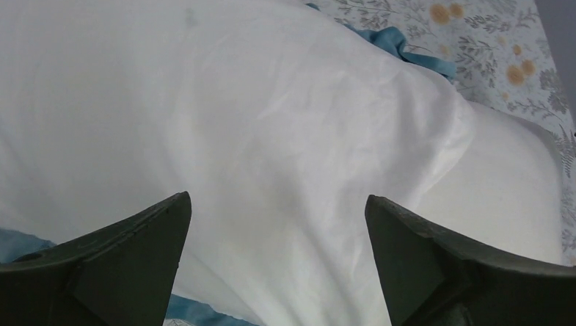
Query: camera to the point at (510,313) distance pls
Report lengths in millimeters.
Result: 57
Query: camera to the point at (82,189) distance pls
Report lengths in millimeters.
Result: 224
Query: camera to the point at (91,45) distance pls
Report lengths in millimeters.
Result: 223
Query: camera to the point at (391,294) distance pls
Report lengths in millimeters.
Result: 117
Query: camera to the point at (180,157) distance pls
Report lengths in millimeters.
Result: 220
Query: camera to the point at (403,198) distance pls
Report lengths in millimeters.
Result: 238
